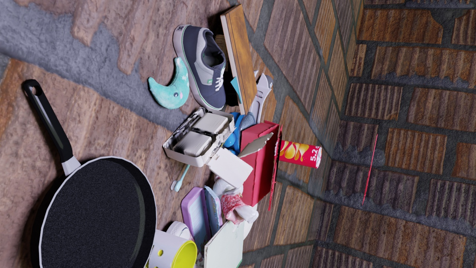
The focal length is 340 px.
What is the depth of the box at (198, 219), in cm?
85.0
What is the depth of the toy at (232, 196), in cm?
84.8
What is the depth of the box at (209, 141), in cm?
70.3
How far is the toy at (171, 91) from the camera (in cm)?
66.0
